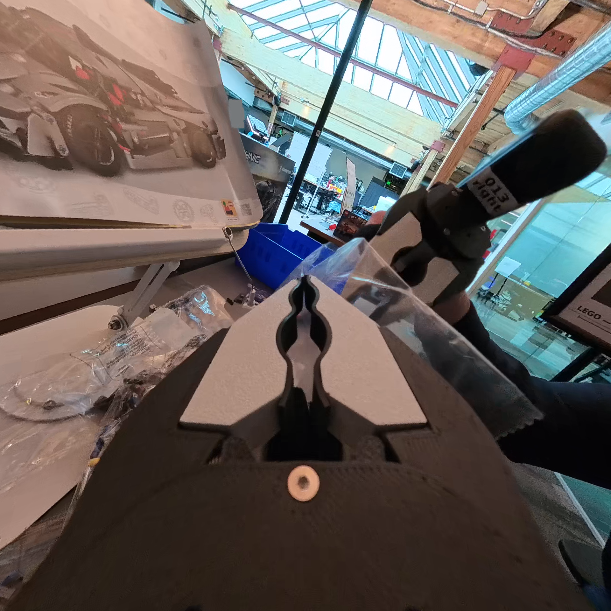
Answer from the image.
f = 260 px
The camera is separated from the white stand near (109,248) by 0.148 m.
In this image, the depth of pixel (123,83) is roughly 0.181 m.
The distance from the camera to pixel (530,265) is 3.400 m.
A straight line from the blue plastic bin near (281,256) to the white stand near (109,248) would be 0.408 m long.
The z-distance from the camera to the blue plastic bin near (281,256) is 0.544 m.
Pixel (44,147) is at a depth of 0.128 m.
